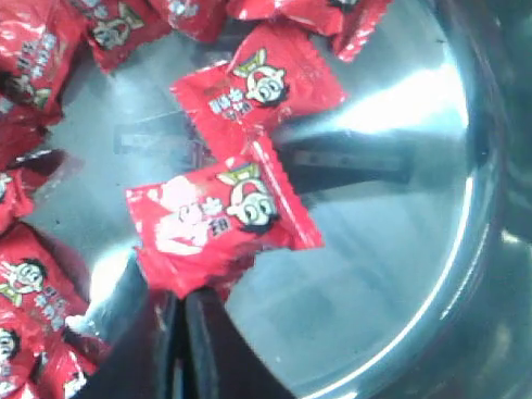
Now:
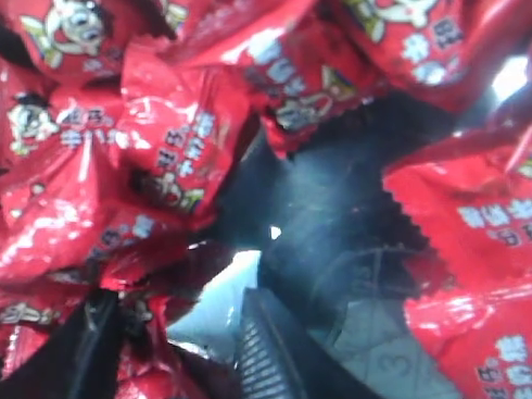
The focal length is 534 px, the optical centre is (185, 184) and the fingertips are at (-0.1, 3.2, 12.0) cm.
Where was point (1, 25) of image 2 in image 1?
out of view
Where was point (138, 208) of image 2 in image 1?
[1, 94]
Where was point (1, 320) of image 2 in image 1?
out of view
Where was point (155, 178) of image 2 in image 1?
[15, 79]
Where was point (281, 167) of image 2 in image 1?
[107, 82]
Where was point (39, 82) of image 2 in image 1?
out of view
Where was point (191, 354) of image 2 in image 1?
[43, 234]
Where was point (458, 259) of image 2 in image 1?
[210, 137]
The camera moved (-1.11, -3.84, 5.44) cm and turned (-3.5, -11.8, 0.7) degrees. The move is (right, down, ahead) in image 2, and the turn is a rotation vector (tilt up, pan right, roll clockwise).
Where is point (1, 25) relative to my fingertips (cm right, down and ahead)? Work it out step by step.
Match in image 1: out of view, so can't triangulate
Depth ≈ 10.3 cm
Right of the camera = (x - centre x) × depth / focal length = (1 - 185) × 10.3 / 534 = -3.5 cm
Down from the camera = (y - centre y) × depth / focal length = (25 - 184) × 10.3 / 534 = -3.1 cm
From the fingertips = (right, down, depth) - fingertips = (-3.5, -3.1, 10.3) - (-0.1, 3.2, 12.0) = (-3.4, -6.3, -1.7) cm
Between the fingers? no
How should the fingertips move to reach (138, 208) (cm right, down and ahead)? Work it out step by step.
Match in image 1: (1, 94)
Lens distortion: small
Corrected for the turn = (1, 94) rotated by (3.5, 11.8, -0.7) degrees = (115, 67)
Parallax in y = 67 - 208 = -141 px
Pixels from centre = 67 - 184 = -117 px
Depth = (focal length × move down - pixels from centre × move ahead) / parallax = (534 × (-3.84) - (-117) × 5.44) / (-141) = (-2050.56 - (-636.48)) / (-141) = -1414.08 / (-141) = 10.0 cm
Right of the camera = (x - centre x) × depth / focal length = (138 - 185) × 10.0 / 534 = -0.9 cm
Down from the camera = (y - centre y) × depth / focal length = (208 - 184) × 10.0 / 534 = 0.4 cm
From the fingertips = (right, down, depth) - fingertips = (-0.9, 0.4, 10.0) - (-0.1, 3.2, 12.0) = (-0.8, -2.8, -2.0) cm
Between the fingers? no
